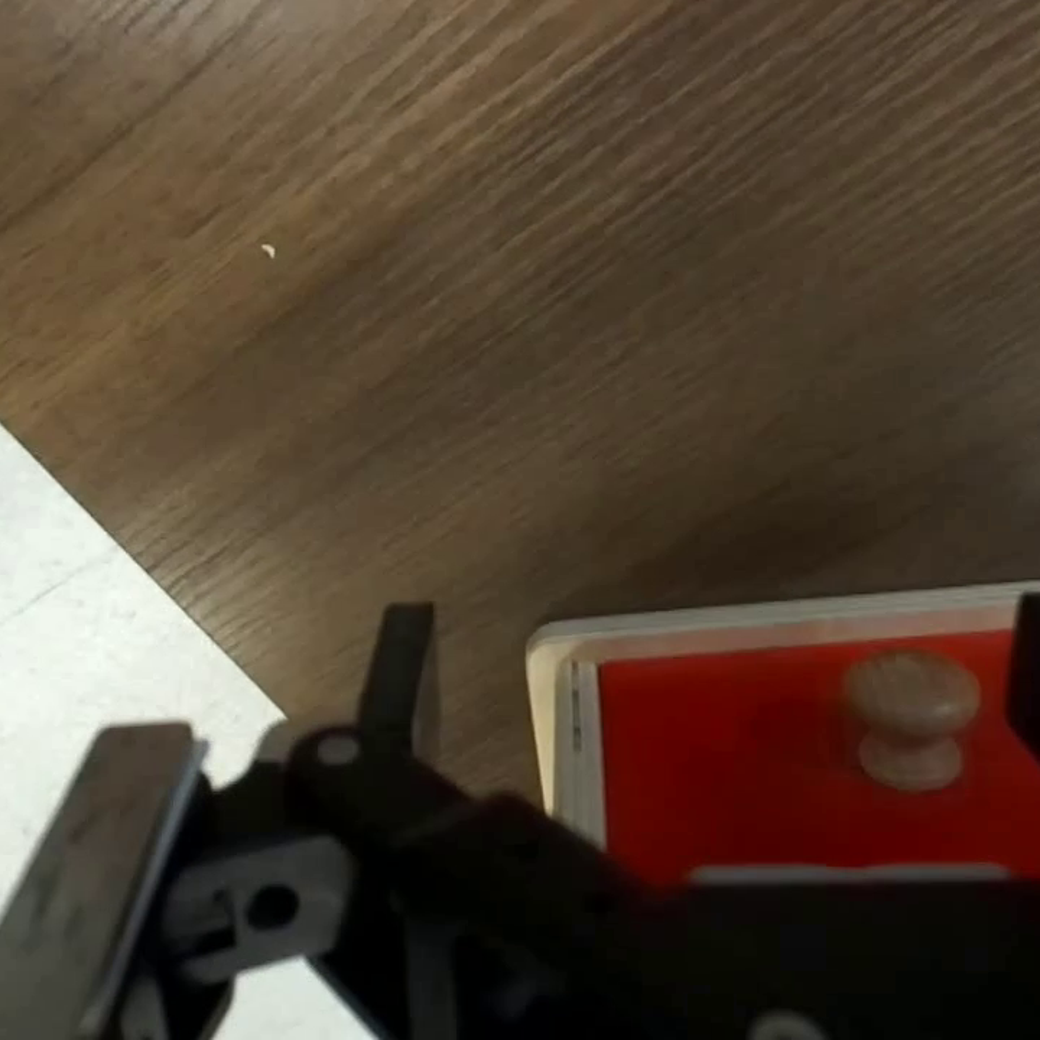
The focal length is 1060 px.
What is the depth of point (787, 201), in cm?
21.4
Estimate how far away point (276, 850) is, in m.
0.106
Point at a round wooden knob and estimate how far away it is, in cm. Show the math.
Pixel: (912, 688)
Opposite edges: (912, 650), (912, 790)
Apparent size = 790 − 650 = 140 px
Physical size ≈ 2.5 cm
Depth = focal length × physical size / apparent size = 1060 × 2.5 / 140 = 18.9 cm
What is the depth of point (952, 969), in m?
0.083
